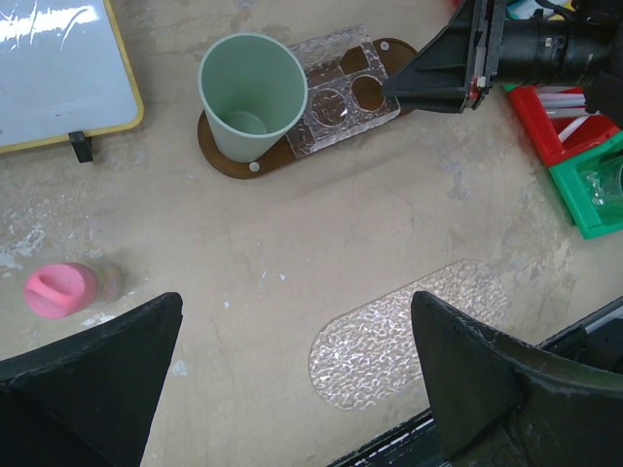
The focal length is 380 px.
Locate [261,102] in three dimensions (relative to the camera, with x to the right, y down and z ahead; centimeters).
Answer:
(-5.8, -14.1, 39.7)

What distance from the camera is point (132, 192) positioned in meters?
0.414

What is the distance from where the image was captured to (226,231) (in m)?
0.438

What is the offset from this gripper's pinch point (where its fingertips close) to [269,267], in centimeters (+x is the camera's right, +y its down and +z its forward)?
(-4.8, 1.1, 30.0)

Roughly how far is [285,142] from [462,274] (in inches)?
11.66

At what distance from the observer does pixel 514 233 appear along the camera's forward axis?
54.4cm

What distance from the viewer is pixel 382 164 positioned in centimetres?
49.6

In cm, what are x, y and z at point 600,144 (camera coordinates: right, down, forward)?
(37.8, -12.3, 49.8)

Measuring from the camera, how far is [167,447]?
40.5cm

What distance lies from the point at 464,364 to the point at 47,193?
442 millimetres

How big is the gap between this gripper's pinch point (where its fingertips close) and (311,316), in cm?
31.7

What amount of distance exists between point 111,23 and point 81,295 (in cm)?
25.3

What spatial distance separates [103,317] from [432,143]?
45.7 centimetres

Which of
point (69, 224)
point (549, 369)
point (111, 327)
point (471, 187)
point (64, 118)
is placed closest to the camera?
point (549, 369)

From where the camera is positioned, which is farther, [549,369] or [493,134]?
[493,134]

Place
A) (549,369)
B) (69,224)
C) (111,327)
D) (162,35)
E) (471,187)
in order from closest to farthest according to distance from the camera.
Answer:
(549,369), (111,327), (69,224), (162,35), (471,187)

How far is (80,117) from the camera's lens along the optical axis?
1.225ft

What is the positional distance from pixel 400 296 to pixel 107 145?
38.9 centimetres

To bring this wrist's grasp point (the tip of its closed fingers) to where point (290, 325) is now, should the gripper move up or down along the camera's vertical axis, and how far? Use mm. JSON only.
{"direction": "down", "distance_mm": 80}

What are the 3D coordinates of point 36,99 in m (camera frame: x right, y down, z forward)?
(-0.264, -0.129, 0.353)

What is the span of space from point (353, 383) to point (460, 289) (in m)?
0.192

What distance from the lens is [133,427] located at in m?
0.109

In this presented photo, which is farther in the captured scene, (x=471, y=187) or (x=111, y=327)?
(x=471, y=187)

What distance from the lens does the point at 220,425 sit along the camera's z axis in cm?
42.1

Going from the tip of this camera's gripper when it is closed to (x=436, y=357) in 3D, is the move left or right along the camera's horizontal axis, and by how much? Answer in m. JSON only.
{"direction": "right", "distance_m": 0.046}

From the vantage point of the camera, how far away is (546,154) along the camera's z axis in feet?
1.740

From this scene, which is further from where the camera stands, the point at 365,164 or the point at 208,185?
the point at 365,164
